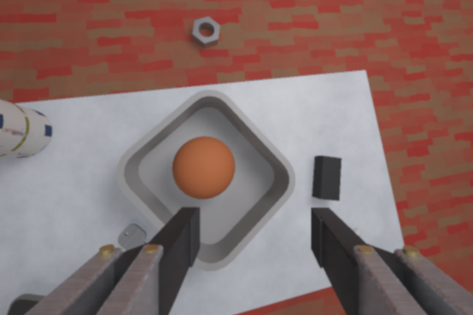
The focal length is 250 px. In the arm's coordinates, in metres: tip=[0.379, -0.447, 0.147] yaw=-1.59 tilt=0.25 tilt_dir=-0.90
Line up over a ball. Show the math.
Ball: at (203, 167)
Spot straight below the gripper: (225, 190)
Offset right in the image ≈ -0.028 m
Offset up in the image ≈ 0.029 m
Image right, in the arm's axes = (cos(yaw), sin(yaw)) = (cos(-1.59), sin(-1.59)) = (-0.019, -1.000)
Image up, in the arm's axes = (-sin(yaw), cos(yaw)) = (1.000, -0.019)
Move = offset right × image right + offset up × image up = -0.028 × (-0.019, -1.000) + 0.029 × (1.000, -0.019) = (0.030, 0.027) m
Target = tip + move = (0.379, -0.447) + (0.030, 0.027) = (0.409, -0.420) m
Distance to move = √(0.030² + 0.027²) = 0.040 m
Lined up before moving (within 0.02 m)? 0.040 ≥ 0.02, so no
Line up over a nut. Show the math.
Nut: at (207, 26)
Spot straight below the gripper: (225, 190)
Offset right in the image ≈ -0.027 m
Offset up in the image ≈ 0.210 m
Image right, in the arm's axes = (cos(yaw), sin(yaw)) = (cos(-1.59), sin(-1.59)) = (-0.019, -1.000)
Image up, in the arm's axes = (-sin(yaw), cos(yaw)) = (1.000, -0.019)
Move = offset right × image right + offset up × image up = -0.027 × (-0.019, -1.000) + 0.210 × (1.000, -0.019) = (0.211, 0.023) m
Target = tip + move = (0.379, -0.447) + (0.211, 0.023) = (0.590, -0.424) m
Distance to move = √(0.211² + 0.023²) = 0.212 m
Lined up before moving (within 0.02 m)? 0.212 ≥ 0.02, so no
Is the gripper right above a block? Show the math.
Block: at (326, 177)
Spot straight below the gripper: (225, 190)
Offset right in the image ≈ 0.123 m
Offset up in the image ≈ 0.015 m
Image right, in the arm's axes = (cos(yaw), sin(yaw)) = (cos(-1.59), sin(-1.59)) = (-0.019, -1.000)
Image up, in the arm's axes = (-sin(yaw), cos(yaw)) = (1.000, -0.019)
Move = offset right × image right + offset up × image up = 0.123 × (-0.019, -1.000) + 0.015 × (1.000, -0.019) = (0.013, -0.123) m
Target = tip + move = (0.379, -0.447) + (0.013, -0.123) = (0.392, -0.570) m
Distance to move = √(0.013² + (-0.123)²) = 0.124 m
Lined up (within 0.02 m)? 0.124 ≥ 0.02, so no
